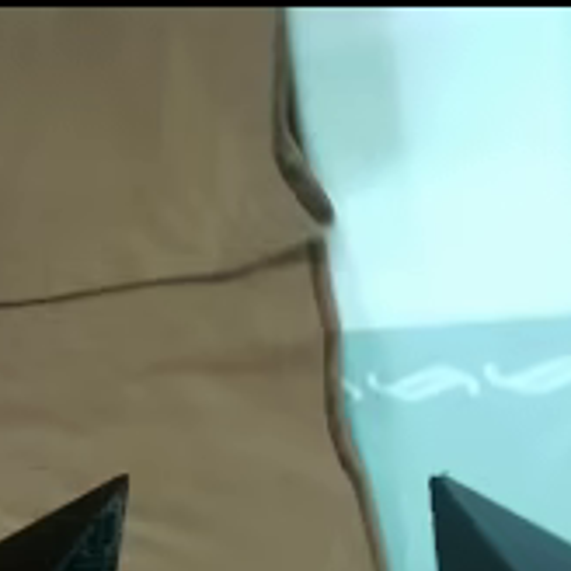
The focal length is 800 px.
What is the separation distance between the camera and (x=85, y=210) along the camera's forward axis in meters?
0.270

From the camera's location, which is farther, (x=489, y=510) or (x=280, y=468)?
(x=280, y=468)

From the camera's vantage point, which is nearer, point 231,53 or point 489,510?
point 489,510

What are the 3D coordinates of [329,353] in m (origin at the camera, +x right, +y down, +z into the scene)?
(0.014, 0.022, 0.253)

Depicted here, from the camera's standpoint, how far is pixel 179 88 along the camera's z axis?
9.52 inches

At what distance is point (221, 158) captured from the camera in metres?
0.245

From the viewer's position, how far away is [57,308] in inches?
11.38

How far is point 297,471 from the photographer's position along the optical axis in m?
0.273

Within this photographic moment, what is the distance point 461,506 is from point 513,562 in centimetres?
2.7

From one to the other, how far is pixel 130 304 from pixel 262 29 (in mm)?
104

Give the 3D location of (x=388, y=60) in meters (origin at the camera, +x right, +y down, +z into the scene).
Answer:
(0.027, -0.060, 0.218)

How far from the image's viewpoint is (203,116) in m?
0.242

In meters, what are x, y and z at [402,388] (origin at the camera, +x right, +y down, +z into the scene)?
(0.036, 0.032, 0.247)

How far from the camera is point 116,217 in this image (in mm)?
266

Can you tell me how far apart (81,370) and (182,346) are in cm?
4.7

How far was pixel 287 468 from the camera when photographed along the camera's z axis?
0.274m

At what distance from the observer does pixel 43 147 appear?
267mm

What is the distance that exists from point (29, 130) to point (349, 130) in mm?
110

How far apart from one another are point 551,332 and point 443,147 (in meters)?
0.060

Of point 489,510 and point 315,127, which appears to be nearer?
point 489,510

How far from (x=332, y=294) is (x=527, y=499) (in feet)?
0.286
